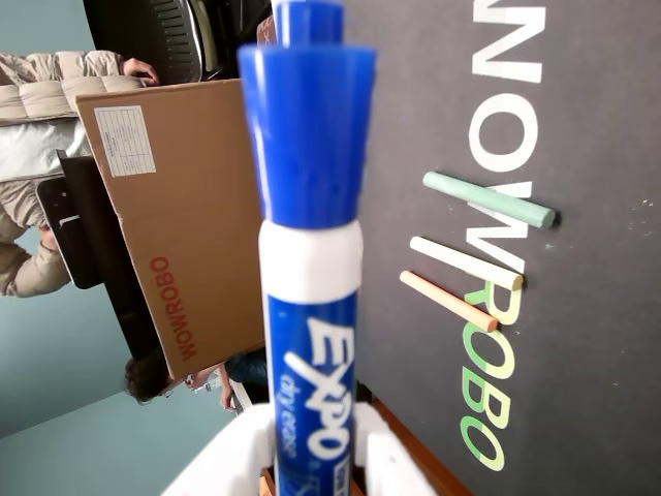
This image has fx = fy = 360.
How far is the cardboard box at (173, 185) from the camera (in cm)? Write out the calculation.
Actual size ≈ 37.9 cm
Opposite edges: (158, 86), (203, 368)
Size in the image = √((203 − 158)² + (368 − 86)²) = 286 px
Depth = focal length × actual size ÷ size in the image = 360 × 37.9 ÷ 286 = 47.7 cm
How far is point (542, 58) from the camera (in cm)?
15.7
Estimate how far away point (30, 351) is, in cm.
227.8
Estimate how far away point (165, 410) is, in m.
2.495
